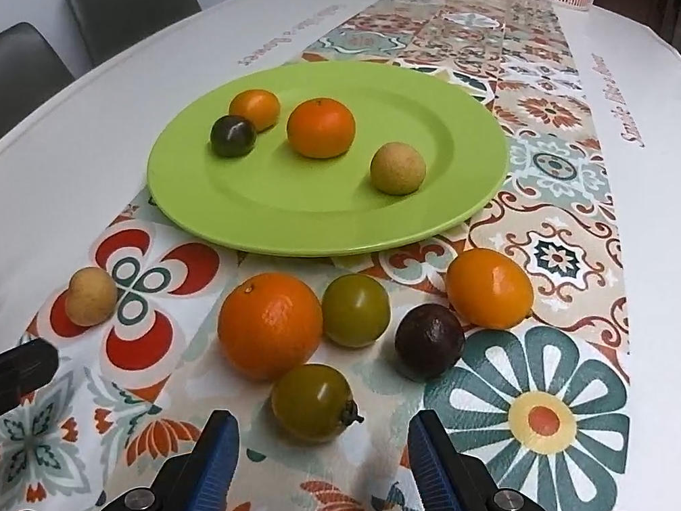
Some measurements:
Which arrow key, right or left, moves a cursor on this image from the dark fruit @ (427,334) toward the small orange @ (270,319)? left
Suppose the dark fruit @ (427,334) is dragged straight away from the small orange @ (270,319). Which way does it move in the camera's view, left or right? right
